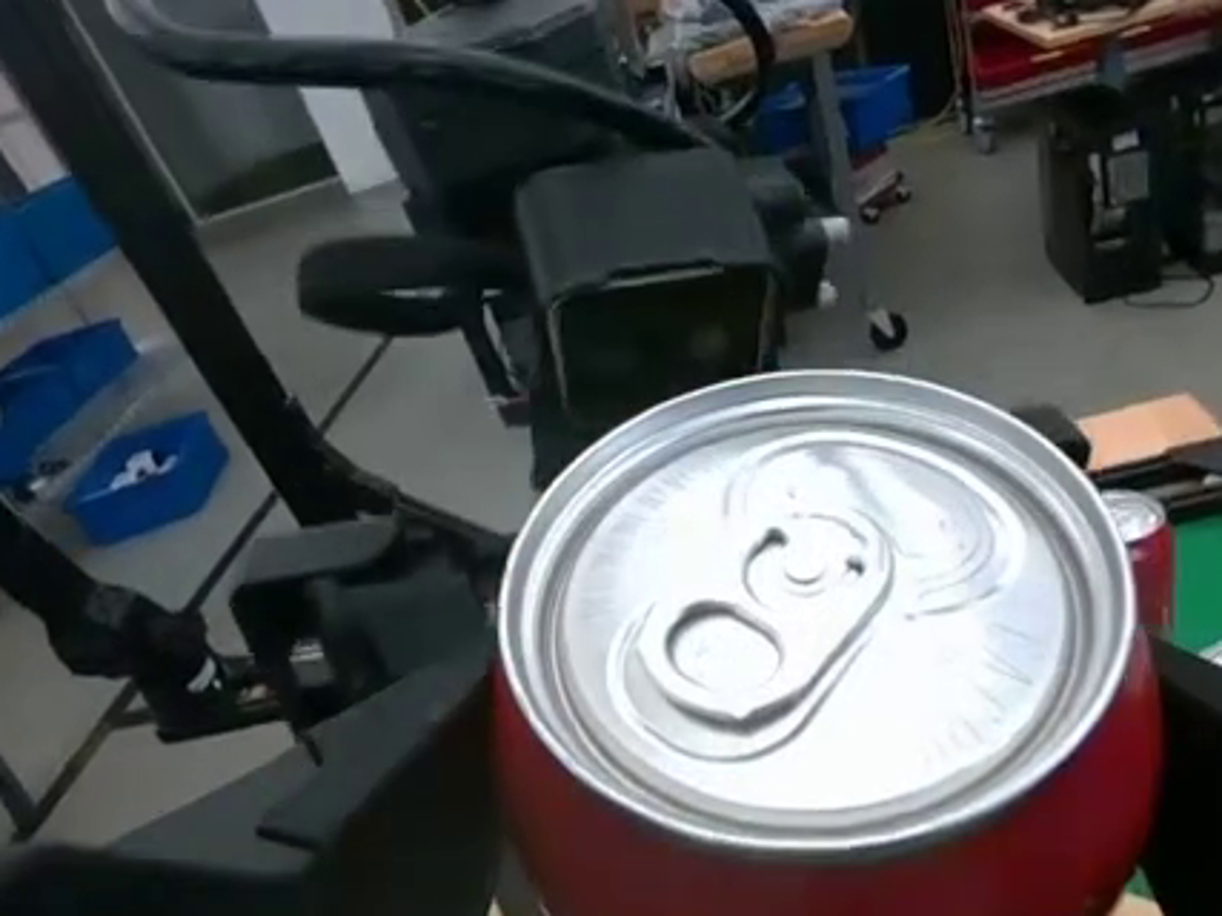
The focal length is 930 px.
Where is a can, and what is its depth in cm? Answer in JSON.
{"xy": [831, 737], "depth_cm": 7.6}
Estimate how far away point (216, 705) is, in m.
0.874
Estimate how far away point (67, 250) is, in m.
3.660
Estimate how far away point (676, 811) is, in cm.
7.4
